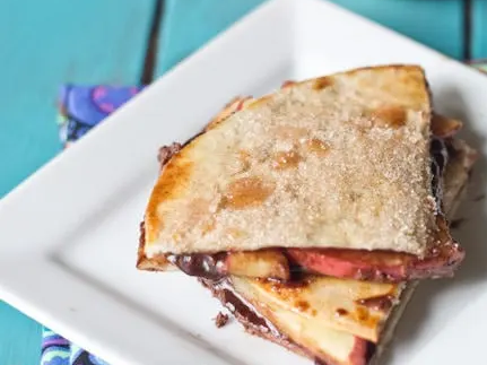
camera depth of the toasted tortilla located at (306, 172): 49 centimeters
